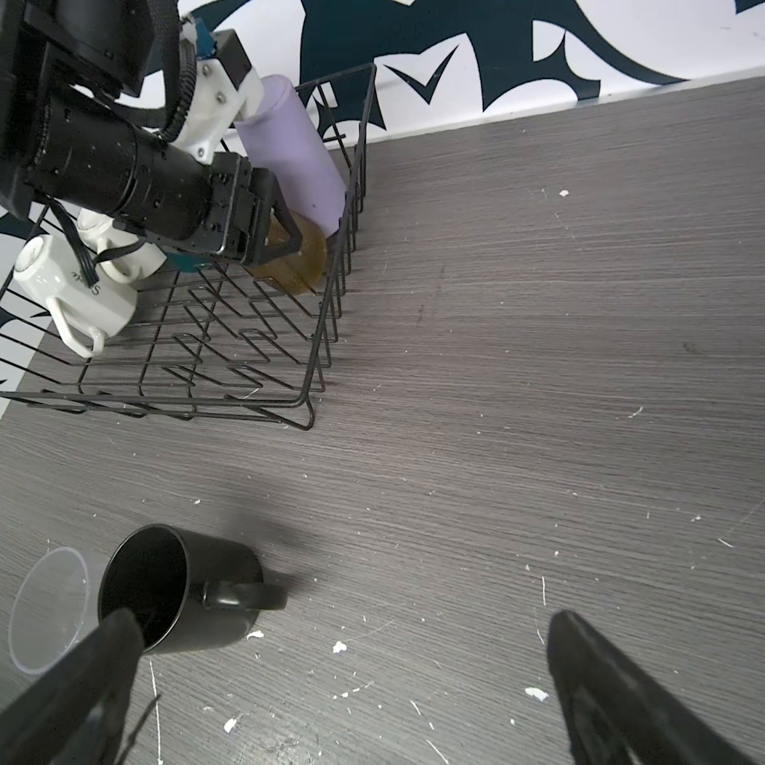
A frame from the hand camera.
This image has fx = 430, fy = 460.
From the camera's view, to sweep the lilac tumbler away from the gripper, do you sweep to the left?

yes

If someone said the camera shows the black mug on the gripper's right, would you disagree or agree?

disagree

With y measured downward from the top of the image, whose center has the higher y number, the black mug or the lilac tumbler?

the black mug

